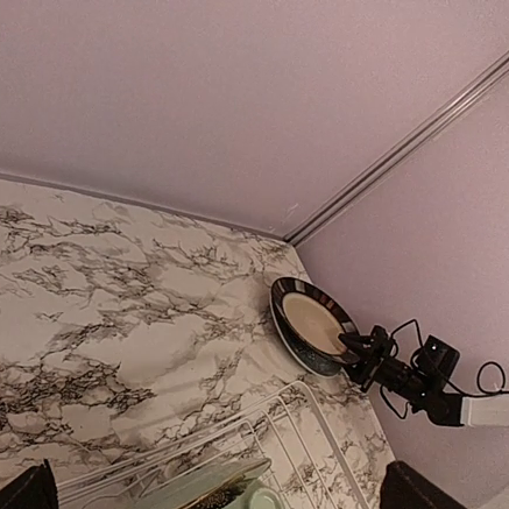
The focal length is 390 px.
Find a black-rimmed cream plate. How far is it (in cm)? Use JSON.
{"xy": [311, 320], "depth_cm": 76.0}
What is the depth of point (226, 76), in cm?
50.6
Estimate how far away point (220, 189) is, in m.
0.737
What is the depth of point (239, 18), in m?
0.425
